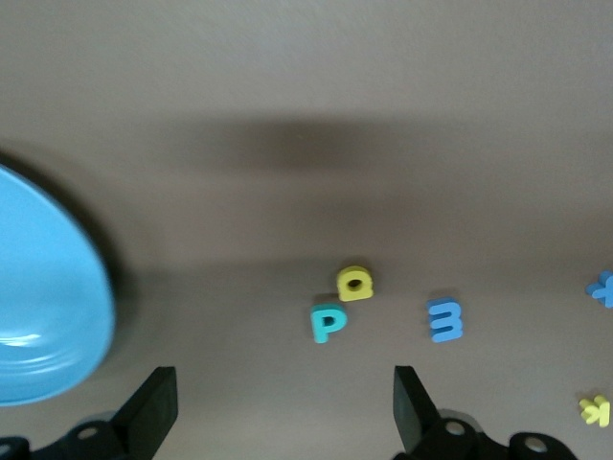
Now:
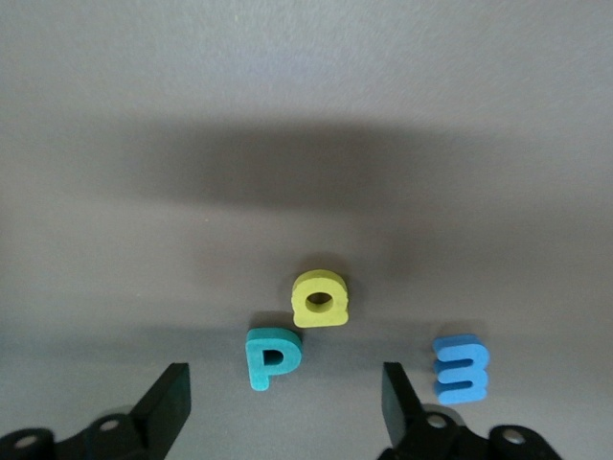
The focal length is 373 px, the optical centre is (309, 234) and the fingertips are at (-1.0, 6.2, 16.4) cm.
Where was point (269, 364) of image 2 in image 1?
[326, 325]
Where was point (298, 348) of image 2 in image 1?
[344, 313]
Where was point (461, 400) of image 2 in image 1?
[446, 338]
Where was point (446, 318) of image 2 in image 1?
[433, 288]
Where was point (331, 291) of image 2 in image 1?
[361, 278]
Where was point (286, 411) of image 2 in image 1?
[339, 356]
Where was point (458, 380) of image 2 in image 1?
[443, 326]
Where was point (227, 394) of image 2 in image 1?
[298, 348]
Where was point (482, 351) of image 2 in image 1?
[456, 306]
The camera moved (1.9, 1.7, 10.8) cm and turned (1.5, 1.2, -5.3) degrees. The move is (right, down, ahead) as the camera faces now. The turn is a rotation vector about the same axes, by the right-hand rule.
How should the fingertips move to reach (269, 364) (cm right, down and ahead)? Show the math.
Same point in image 1: (326, 325)
Lens distortion: small
Without the rotation = (326, 325) rotated by (-1.5, -1.2, 5.3) degrees = (309, 336)
Parallax in x = 309 - 269 = 40 px
Pixels from centre = 309 - 309 = 0 px
Depth = (focal length * move right - pixels from centre * move ahead) / parallax = (373 * 1.9 - 0 * 10.8) / 40 = (708.7 - 0) / 40 = 708.7 / 40 = 17.7 cm
Right of the camera = (x - centre x) * depth / focal length = (269 - 309) * 17.7 / 373 = -1.9 cm
Down from the camera = (y - centre y) * depth / focal length = (364 - 234) * 17.7 / 373 = 6.2 cm
Offset = (right, down, depth) - fingertips = (-1.9, 6.2, 17.7) - (-1.0, 6.2, 16.4) = (-0.9, 0.0, 1.3) cm
Between the fingers? maybe
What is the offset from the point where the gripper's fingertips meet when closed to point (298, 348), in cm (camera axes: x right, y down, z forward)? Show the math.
Same point in image 1: (344, 313)
Lens distortion: small
Without the rotation = (344, 313) rotated by (-1.5, -1.2, 5.3) degrees = (328, 326)
Parallax in x = 328 - 298 = 30 px
Pixels from centre = 328 - 309 = 19 px
Depth = (focal length * move right - pixels from centre * move ahead) / parallax = (373 * 1.9 - 19 * 10.8) / 30 = (708.7 - 205.2) / 30 = 503.5 / 30 = 16.8 cm
Right of the camera = (x - centre x) * depth / focal length = (298 - 309) * 16.8 / 373 = -0.5 cm
Down from the camera = (y - centre y) * depth / focal length = (348 - 234) * 16.8 / 373 = 5.1 cm
Offset = (right, down, depth) - fingertips = (-0.5, 5.1, 16.8) - (-1.0, 6.2, 16.4) = (0.5, -1.1, 0.4) cm
Between the fingers? maybe
